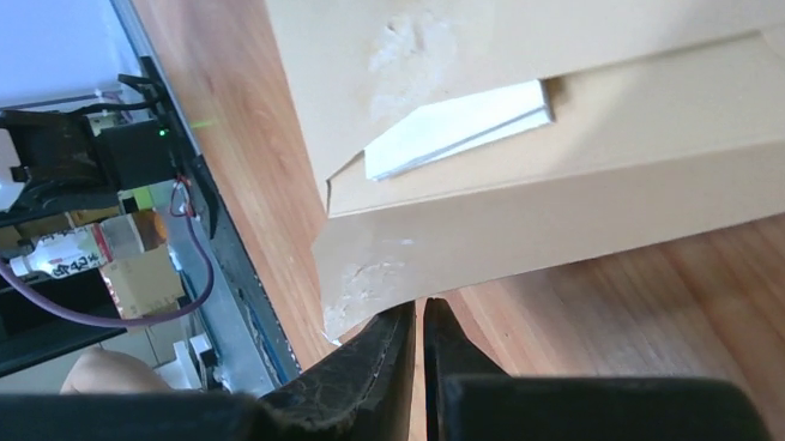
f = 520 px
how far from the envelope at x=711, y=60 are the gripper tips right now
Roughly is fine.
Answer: about 9cm
